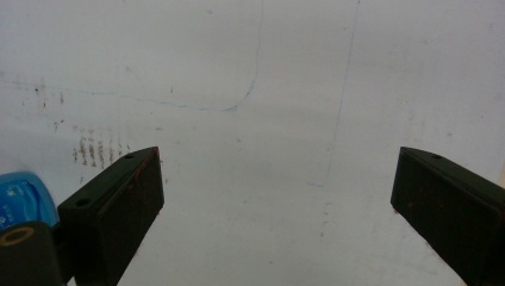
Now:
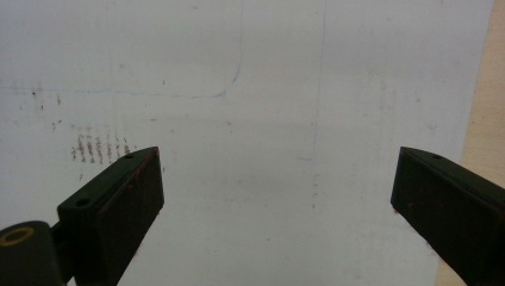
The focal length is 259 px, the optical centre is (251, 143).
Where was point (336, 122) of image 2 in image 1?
[355, 149]
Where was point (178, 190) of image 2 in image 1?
[180, 203]
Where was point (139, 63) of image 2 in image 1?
[147, 68]
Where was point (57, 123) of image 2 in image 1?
[59, 122]
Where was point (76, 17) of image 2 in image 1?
[83, 12]
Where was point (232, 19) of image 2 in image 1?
[250, 28]
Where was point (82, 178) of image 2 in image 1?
[83, 181]
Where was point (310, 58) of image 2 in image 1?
[332, 79]
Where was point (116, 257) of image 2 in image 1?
on the gripper
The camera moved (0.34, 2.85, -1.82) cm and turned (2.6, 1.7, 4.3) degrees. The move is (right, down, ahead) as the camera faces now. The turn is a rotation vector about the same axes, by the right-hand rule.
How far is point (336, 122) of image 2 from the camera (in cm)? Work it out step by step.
In image 1: (355, 149)
Lens distortion: small
With the camera's turn undone = (355, 149) rotated by (-2.6, -1.7, -4.3) degrees = (347, 153)
Shift in y = 153 - 122 = 31 px
Pixels from centre = 153 - 143 = 10 px
Depth = (focal length * move down - pixels from centre * move ahead) / shift = (259 * 2.85 - 10 * (-1.82)) / 31 = (738.15 - (-18.2)) / 31 = 756.35 / 31 = 24.4 cm
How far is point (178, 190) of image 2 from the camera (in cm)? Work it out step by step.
In image 1: (180, 203)
Lens distortion: small
With the camera's turn undone = (180, 203) rotated by (-2.6, -1.7, -4.3) degrees = (176, 222)
Shift in y = 222 - 190 = 32 px
Pixels from centre = 222 - 143 = 79 px
Depth = (focal length * move down - pixels from centre * move ahead) / shift = (259 * 2.85 - 79 * (-1.82)) / 32 = (738.15 - (-143.78)) / 32 = 881.93 / 32 = 27.6 cm
